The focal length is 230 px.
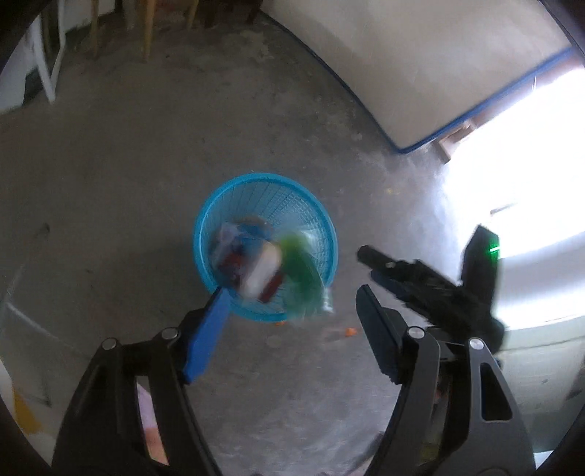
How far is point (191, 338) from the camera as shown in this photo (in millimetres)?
79

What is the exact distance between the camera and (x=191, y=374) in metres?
0.066

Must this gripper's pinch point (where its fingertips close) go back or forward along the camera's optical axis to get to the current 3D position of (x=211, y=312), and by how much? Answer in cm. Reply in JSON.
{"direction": "back", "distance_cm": 2.9}

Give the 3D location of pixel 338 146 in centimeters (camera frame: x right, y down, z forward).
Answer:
(17.0, -34.0, 82.2)

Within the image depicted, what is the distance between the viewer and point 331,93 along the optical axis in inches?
36.27

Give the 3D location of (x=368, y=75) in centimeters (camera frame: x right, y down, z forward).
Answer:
(36.6, -78.1, 87.4)

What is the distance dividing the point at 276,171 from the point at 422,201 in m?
0.781

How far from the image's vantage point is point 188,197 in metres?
0.534

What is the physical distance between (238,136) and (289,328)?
0.581 metres

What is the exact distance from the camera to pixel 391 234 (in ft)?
2.718

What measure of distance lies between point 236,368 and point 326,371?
26.7cm

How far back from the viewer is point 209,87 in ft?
2.101

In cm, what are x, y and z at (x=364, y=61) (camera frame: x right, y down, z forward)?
(34.7, -84.5, 83.0)

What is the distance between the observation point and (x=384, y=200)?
857mm

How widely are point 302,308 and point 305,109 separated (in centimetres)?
76.3

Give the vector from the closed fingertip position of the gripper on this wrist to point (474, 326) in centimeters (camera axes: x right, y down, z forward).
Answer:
(15.6, 4.6, 0.5)

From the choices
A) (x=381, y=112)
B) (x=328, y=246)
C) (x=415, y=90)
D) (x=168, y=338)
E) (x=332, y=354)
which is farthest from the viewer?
(x=381, y=112)

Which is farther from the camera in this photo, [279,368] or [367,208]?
[367,208]

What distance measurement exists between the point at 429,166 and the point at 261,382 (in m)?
1.392

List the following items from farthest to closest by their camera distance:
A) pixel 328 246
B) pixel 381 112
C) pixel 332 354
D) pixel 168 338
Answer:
1. pixel 381 112
2. pixel 332 354
3. pixel 328 246
4. pixel 168 338

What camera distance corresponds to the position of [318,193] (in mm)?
714

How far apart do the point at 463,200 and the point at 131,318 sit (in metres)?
1.968

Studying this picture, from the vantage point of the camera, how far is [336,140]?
828 mm

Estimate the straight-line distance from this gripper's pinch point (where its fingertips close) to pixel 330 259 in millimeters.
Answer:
302

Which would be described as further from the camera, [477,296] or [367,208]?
[367,208]

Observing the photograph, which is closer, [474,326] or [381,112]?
[474,326]

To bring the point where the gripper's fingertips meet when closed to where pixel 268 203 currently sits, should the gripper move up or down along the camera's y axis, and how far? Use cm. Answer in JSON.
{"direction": "up", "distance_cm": 9.8}
